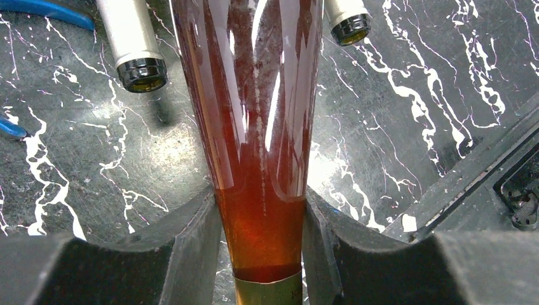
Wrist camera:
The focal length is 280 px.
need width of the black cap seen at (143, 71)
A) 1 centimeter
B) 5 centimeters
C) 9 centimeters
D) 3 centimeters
D)
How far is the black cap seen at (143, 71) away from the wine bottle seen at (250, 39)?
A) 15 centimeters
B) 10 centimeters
B)
